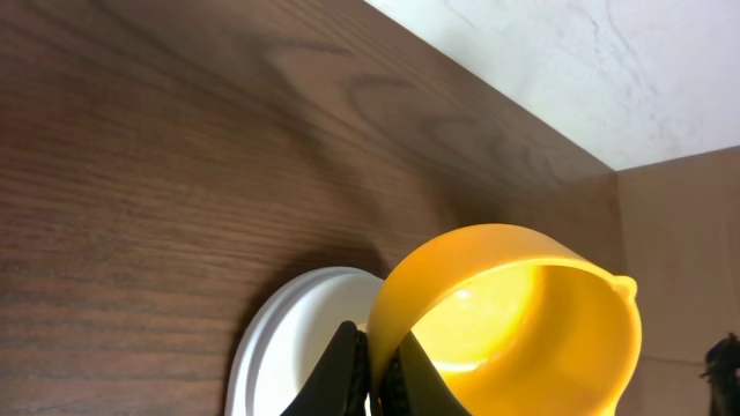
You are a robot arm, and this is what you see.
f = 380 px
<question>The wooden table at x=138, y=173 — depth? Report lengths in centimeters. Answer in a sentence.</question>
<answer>From where the picture was taken, the wooden table at x=138, y=173 is about 21.5 centimeters away.</answer>
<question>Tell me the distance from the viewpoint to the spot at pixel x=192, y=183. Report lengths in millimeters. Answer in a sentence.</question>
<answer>From the viewpoint of this photo, the spot at pixel x=192, y=183 is 234 millimeters away.</answer>
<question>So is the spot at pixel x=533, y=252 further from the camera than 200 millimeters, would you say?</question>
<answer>No</answer>
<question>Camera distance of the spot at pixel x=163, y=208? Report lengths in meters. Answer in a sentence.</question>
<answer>The z-distance from the camera to the spot at pixel x=163, y=208 is 0.221 meters.</answer>
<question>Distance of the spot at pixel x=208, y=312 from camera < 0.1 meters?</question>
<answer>No</answer>
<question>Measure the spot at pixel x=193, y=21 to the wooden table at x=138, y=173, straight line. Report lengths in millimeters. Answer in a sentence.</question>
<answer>In the real scene, the spot at pixel x=193, y=21 and the wooden table at x=138, y=173 are separated by 112 millimeters, point to point.</answer>
